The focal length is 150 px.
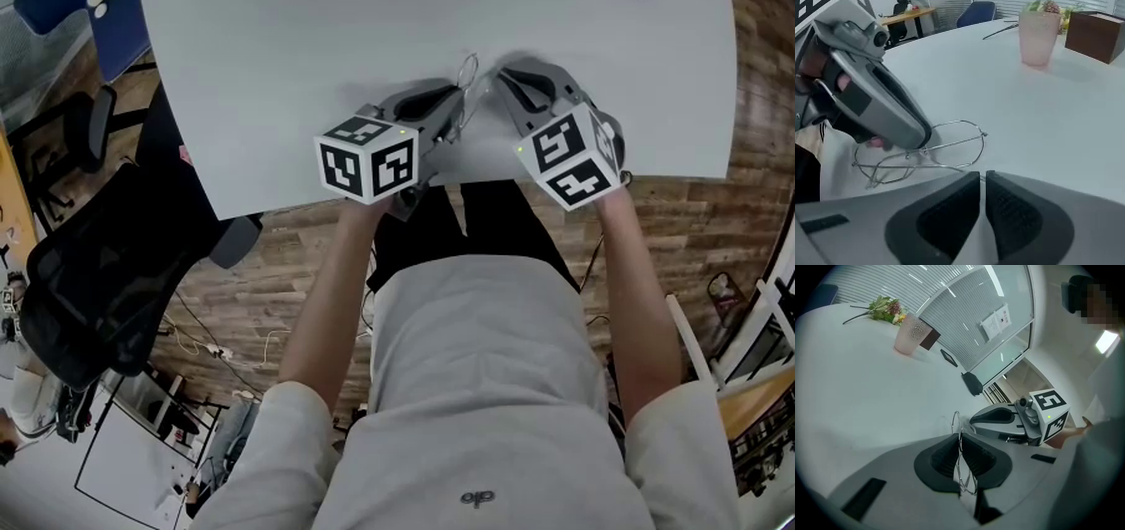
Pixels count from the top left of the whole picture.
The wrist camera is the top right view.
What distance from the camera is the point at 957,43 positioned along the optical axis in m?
0.404

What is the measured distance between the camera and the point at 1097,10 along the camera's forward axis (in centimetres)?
37.0

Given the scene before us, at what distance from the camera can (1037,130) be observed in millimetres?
163

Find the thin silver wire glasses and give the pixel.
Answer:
(921, 153)

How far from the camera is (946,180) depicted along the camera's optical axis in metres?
0.105

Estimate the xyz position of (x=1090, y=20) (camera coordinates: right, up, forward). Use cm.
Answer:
(28.3, 23.2, 19.4)

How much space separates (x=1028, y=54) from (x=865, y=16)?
261 mm

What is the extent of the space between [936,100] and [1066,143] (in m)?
0.189

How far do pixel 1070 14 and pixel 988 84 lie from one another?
0.282 metres

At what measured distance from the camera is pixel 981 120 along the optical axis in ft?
0.624

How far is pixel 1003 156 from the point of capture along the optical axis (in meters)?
0.153

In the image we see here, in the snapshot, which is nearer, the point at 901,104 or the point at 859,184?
the point at 901,104

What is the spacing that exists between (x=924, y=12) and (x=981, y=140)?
1.846m

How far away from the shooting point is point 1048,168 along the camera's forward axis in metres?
0.132

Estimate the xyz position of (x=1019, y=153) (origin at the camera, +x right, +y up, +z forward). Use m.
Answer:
(0.060, -0.023, 0.151)

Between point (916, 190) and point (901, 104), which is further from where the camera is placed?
point (901, 104)

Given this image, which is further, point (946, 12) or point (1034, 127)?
point (946, 12)

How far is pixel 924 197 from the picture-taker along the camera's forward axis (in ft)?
0.258
